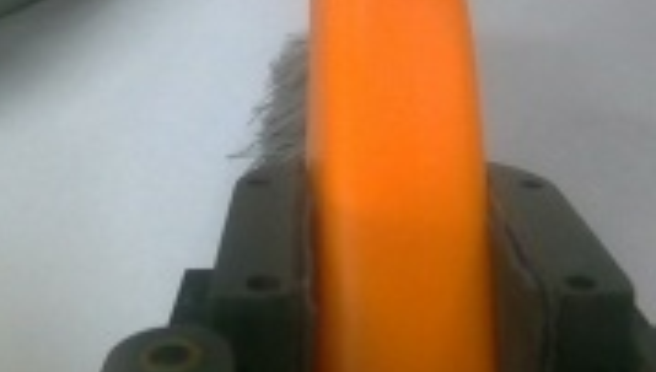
1. What is the depth value of the surface at column 46, row 27 in mm? No need to be exact.
224
2. What is the depth value of the surface at column 646, row 193 in mm? No need to be exact.
143
3. What is the depth value of the surface at column 193, row 252 in mm? No need to be exact.
175
4. What is the depth value of the surface at column 547, row 9 in mm? No need to be exact.
165
5. What is the depth value of the surface at column 289, row 108 in mm? No need to be exact.
180
